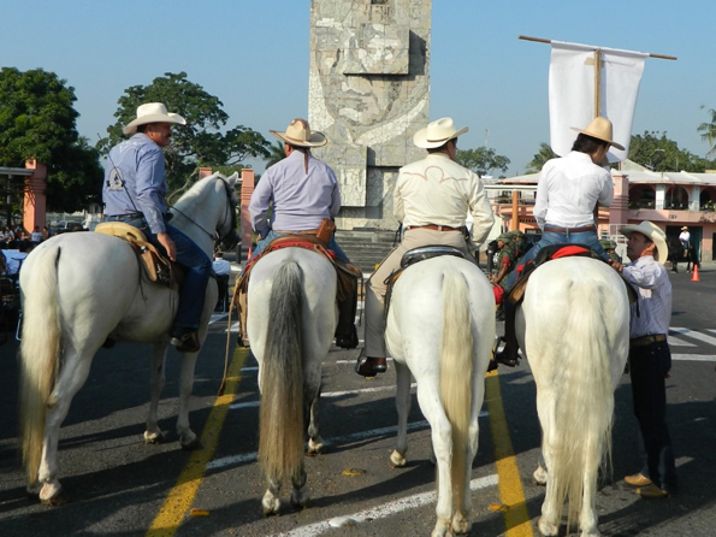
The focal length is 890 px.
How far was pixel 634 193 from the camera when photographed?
52611mm

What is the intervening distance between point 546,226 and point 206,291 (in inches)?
106

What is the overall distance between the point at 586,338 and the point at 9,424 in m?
5.17

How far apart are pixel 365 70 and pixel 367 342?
24.3 m

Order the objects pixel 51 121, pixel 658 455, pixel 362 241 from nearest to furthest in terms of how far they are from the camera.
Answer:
pixel 658 455 → pixel 362 241 → pixel 51 121

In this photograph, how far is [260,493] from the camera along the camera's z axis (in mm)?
5788

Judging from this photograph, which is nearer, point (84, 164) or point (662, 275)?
point (662, 275)

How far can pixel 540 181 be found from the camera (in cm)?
588

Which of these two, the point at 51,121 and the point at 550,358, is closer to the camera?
the point at 550,358

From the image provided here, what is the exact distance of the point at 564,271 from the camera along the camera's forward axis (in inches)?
198

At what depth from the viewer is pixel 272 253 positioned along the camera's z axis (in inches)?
225

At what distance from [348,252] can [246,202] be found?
8485 millimetres

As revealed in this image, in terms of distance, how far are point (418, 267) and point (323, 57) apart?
2534 centimetres

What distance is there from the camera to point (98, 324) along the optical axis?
5.80 meters

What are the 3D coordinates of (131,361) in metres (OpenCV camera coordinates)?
(-2.75, 1.14, 10.97)

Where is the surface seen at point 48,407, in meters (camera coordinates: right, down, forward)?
(-1.89, 0.85, 5.53)

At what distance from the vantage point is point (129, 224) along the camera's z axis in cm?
650

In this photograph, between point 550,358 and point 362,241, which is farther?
point 362,241

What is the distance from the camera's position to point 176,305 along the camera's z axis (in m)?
6.75

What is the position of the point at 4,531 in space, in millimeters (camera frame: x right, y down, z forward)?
(-1985, 1476, 5073)

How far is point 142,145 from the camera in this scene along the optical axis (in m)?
6.62

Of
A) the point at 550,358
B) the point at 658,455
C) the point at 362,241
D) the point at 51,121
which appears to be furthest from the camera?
the point at 51,121

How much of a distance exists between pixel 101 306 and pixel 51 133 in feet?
119
